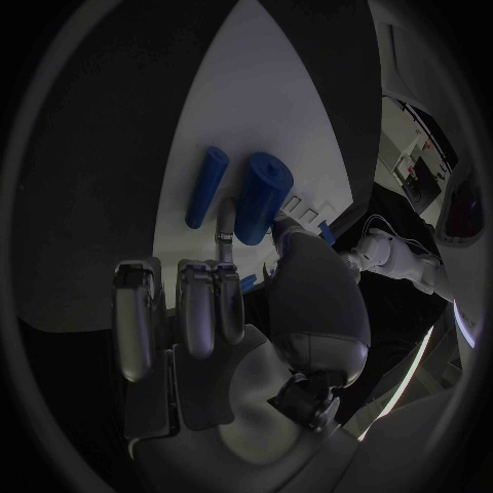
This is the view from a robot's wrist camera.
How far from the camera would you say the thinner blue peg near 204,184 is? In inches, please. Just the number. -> 3.0
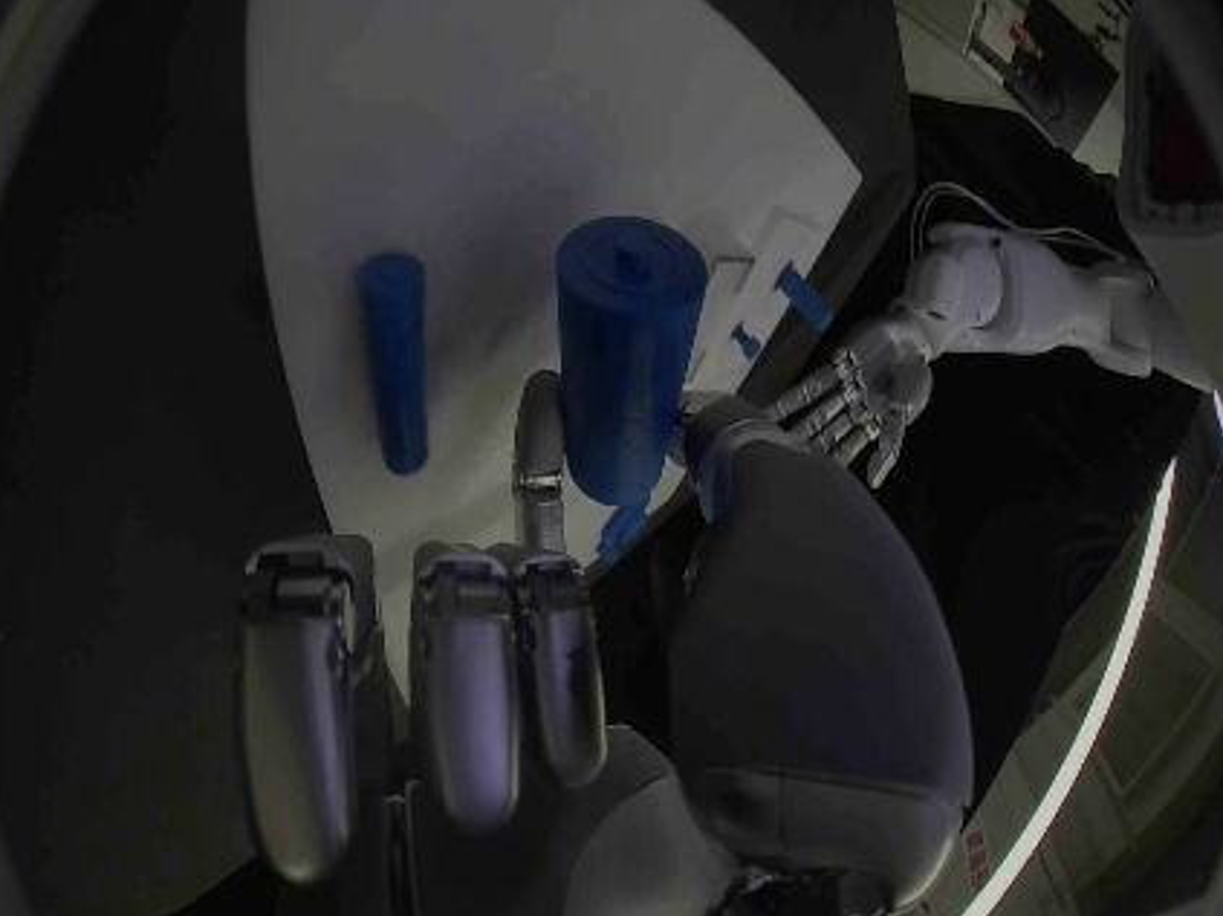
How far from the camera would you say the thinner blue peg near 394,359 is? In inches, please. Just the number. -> 3.0
